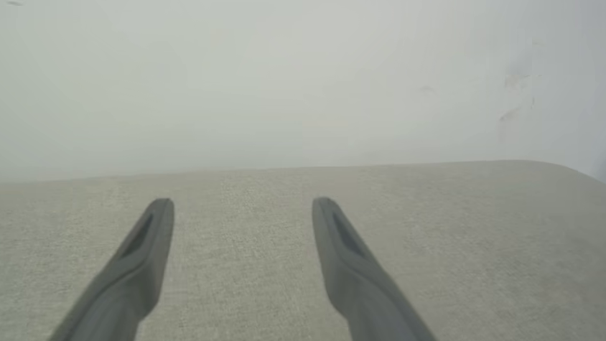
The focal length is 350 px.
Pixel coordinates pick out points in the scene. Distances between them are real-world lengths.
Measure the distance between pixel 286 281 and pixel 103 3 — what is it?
1.356 feet

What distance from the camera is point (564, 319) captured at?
0.276m

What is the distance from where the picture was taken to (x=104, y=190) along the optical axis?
34.0 centimetres

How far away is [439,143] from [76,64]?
647mm

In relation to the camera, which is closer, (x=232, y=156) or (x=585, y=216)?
(x=585, y=216)

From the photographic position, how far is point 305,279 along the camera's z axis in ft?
0.867

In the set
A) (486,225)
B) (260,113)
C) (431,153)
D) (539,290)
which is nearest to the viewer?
(539,290)

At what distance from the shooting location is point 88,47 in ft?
1.436

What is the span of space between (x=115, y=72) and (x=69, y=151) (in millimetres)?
139

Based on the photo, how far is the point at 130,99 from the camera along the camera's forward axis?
0.485 m

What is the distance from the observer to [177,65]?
19.32 inches

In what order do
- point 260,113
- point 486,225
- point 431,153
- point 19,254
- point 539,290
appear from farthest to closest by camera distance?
1. point 431,153
2. point 260,113
3. point 486,225
4. point 539,290
5. point 19,254

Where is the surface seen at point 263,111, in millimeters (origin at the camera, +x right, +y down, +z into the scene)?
(-64, -96, 572)

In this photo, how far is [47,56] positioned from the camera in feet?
1.387

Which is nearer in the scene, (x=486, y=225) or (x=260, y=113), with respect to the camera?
(x=486, y=225)

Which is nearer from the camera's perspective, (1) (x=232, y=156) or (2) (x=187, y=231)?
(2) (x=187, y=231)

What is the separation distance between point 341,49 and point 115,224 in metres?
0.431

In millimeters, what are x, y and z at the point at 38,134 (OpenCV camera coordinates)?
(-375, -53, 458)

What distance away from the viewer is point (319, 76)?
0.581 meters

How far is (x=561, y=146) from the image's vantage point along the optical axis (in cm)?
86.7

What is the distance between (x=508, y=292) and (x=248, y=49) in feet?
1.406

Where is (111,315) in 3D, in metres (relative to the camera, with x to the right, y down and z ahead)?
(-0.038, 0.029, 0.065)

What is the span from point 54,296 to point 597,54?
3.235ft
